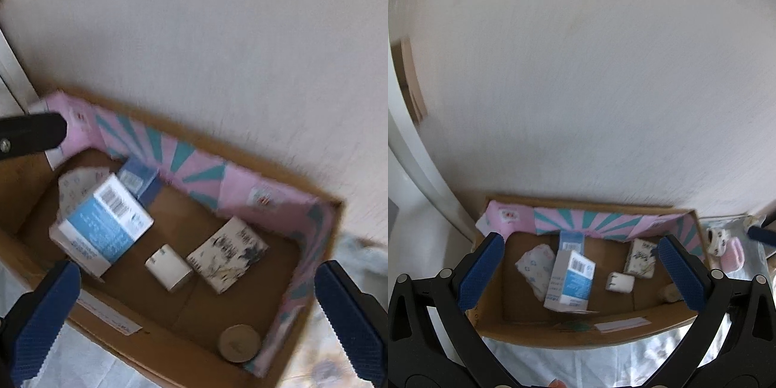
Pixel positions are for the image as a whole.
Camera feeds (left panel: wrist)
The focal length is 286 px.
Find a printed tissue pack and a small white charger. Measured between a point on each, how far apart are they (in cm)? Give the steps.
Printed tissue pack: pixel (227, 254), depth ≈ 25.9 cm
Small white charger: pixel (169, 266), depth ≈ 25.6 cm
Offset across the image ≈ 5.5 cm
Depth offset = 25.9 − 25.6 = 0.3 cm
Total distance = √(offset across the image² + depth offset²) = √(5.5² + 0.3²) = 5.5 cm
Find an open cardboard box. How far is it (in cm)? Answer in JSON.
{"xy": [177, 372], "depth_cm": 15.7}
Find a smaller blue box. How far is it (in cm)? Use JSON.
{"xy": [140, 179], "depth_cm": 30.0}
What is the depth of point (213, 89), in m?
0.21
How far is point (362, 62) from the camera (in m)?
0.13
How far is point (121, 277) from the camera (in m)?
0.27
